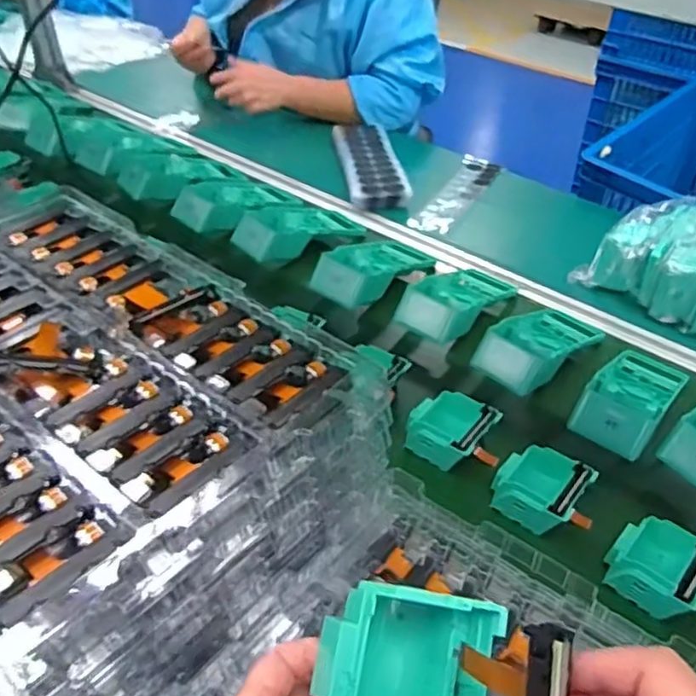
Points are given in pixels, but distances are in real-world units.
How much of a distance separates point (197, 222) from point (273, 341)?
57.2 centimetres

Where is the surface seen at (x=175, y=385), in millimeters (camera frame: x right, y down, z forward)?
(-108, 26, 432)

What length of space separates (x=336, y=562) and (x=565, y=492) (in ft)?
0.817

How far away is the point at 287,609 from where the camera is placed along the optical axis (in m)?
0.428

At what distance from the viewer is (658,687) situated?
20.6 centimetres

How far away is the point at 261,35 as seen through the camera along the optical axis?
1.394 metres

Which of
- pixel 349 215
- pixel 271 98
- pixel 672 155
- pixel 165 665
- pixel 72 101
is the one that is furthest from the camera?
pixel 672 155

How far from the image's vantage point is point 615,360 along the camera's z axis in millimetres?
767

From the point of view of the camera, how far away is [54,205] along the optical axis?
2.016 ft

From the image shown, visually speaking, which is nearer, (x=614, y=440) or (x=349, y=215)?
(x=614, y=440)

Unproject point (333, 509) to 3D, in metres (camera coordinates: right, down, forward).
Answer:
(-0.008, 0.112, 0.442)

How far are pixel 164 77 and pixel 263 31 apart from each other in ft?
1.289

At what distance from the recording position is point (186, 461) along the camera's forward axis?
0.387 meters

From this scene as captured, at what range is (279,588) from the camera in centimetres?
42.4

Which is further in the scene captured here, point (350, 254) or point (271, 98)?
point (271, 98)

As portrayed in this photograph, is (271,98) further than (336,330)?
Yes

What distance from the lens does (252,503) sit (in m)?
0.390

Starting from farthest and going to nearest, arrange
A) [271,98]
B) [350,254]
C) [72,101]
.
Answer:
[72,101] > [271,98] > [350,254]

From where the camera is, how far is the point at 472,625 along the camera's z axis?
1.024 ft

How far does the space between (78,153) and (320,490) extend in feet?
3.009

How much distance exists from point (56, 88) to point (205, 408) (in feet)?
4.165

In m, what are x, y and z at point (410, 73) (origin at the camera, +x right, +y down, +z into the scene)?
(0.131, -0.530, 1.316)

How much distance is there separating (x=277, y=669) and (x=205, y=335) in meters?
0.239
